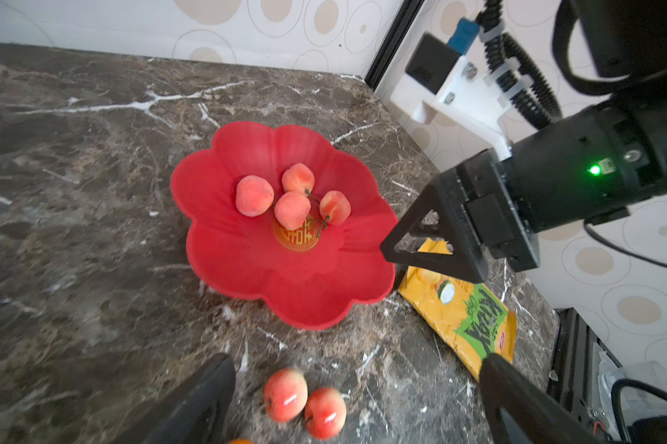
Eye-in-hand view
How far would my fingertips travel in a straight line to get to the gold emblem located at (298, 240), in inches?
About 9.2 inches.
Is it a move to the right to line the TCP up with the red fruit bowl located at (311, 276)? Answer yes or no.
No.
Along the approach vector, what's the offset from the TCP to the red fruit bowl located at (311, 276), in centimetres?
About 17.7 centimetres.
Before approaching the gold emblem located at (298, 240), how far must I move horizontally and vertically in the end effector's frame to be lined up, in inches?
2.9 inches to the left, 2.8 inches down.
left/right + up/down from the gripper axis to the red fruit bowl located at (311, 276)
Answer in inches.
2.1 inches to the left, 3.9 inches down.
